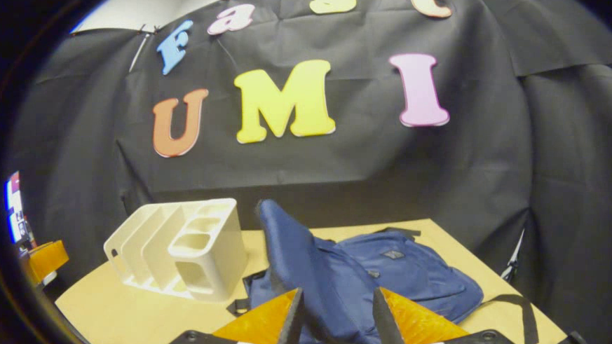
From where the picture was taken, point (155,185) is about 0.890 m away.
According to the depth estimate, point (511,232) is 0.549 m from the camera.
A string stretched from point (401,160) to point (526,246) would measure 0.579 m.
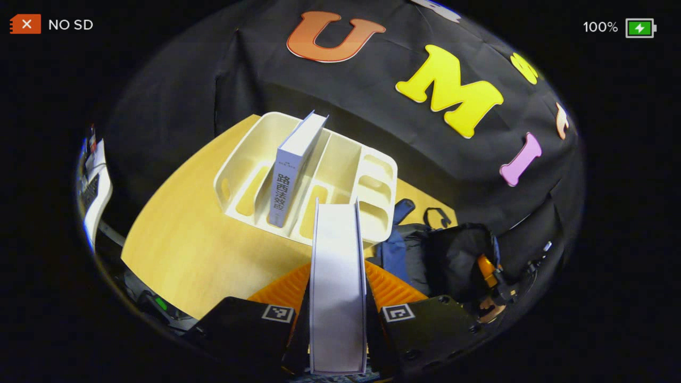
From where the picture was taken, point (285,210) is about 0.313 m away.
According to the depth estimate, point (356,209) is 0.151 m from the camera.
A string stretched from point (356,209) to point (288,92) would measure 0.586 m.
